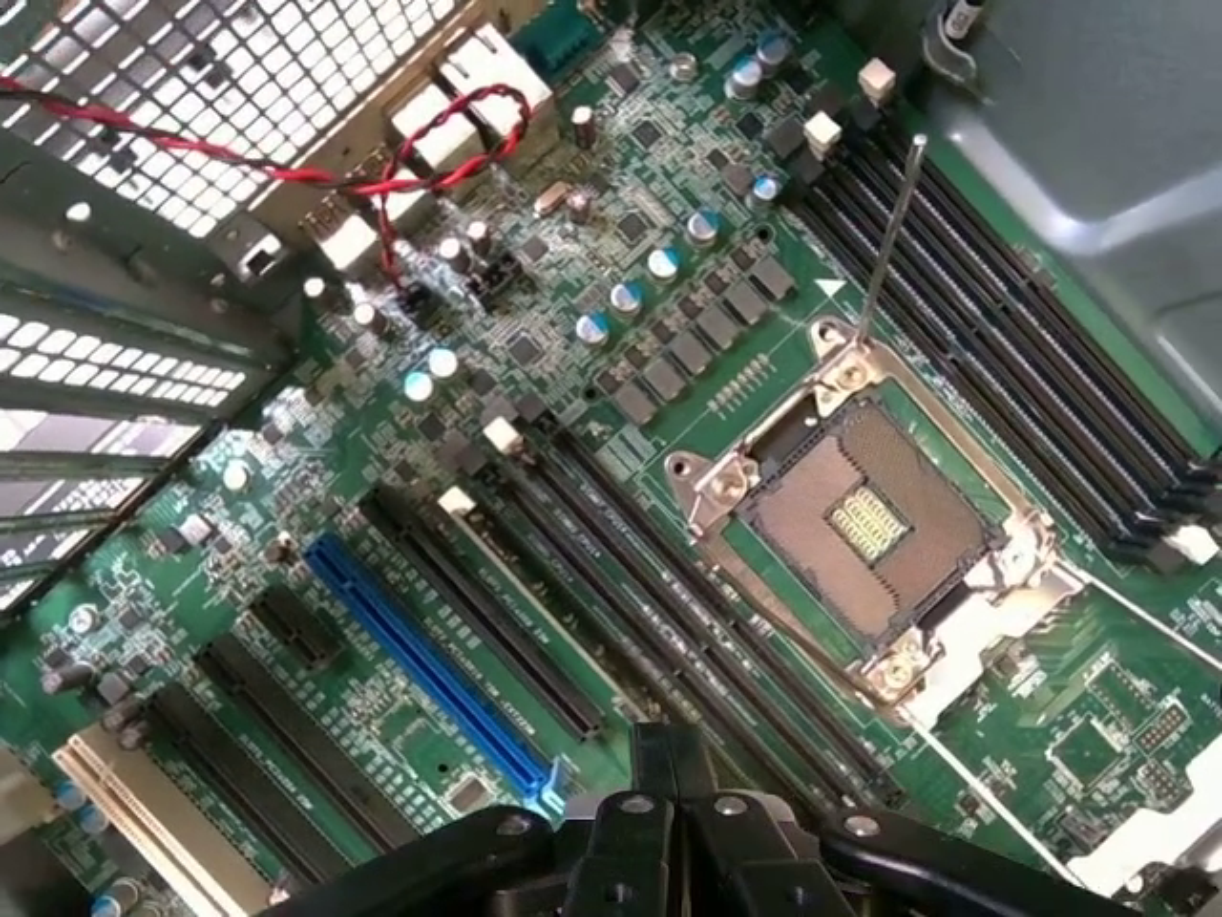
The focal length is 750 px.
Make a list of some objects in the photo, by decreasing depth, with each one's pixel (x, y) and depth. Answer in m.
1. green computer motherboard: [1089, 719]; 0.213 m
2. black PCIe slot: [652, 644]; 0.207 m
3. cylindrical capacitor: [743, 83]; 0.204 m
4. cylindrical capacitor: [774, 48]; 0.203 m
5. cylindrical capacitor: [701, 230]; 0.203 m
6. black PCIe slot: [210, 749]; 0.203 m
7. cylindrical capacitor: [419, 386]; 0.203 m
8. cylindrical capacitor: [625, 298]; 0.203 m
9. cylindrical capacitor: [663, 264]; 0.203 m
10. cylindrical capacitor: [592, 329]; 0.202 m
11. blue PCIe slot: [329, 558]; 0.202 m
12. cylindrical capacitor: [71, 675]; 0.201 m
13. black PCIe slot: [388, 512]; 0.201 m
14. black RAM slot: [277, 608]; 0.201 m
15. black PCIe slot: [226, 661]; 0.200 m
16. cylindrical capacitor: [581, 119]; 0.199 m
17. cylindrical capacitor: [451, 251]; 0.199 m
18. cylindrical capacitor: [478, 234]; 0.199 m
19. beige PCI slot: [203, 868]; 0.195 m

